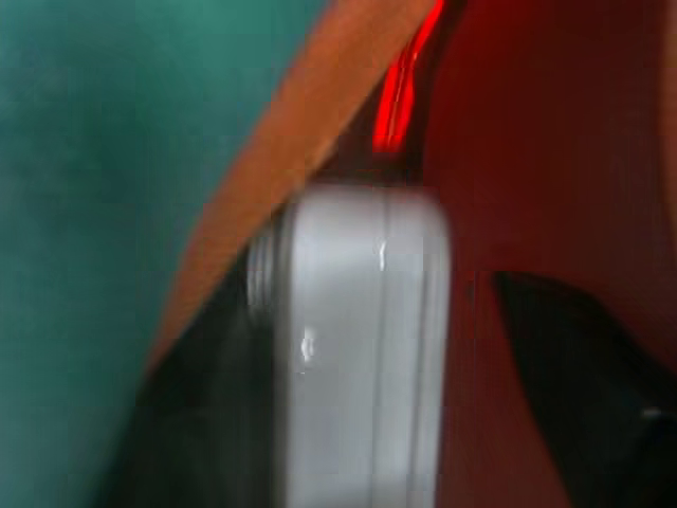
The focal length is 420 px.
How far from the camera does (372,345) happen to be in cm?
8.4

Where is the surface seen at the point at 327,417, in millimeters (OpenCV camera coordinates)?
(-2, 32, 83)

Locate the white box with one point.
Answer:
[360, 360]

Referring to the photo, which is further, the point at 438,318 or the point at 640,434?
the point at 438,318

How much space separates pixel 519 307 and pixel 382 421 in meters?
0.036

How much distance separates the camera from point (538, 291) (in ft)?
0.260

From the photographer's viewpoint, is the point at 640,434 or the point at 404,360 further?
the point at 404,360

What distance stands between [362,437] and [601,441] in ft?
0.139

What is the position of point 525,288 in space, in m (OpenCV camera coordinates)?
(0.037, 0.006, 0.081)

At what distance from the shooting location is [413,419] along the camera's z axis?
87 millimetres

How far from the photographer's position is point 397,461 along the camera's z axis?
87 mm

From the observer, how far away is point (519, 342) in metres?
0.082

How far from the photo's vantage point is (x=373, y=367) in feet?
0.275

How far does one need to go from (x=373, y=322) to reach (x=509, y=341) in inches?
1.09

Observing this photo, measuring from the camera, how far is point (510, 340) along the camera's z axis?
84 millimetres

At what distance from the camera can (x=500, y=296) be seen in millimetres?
84
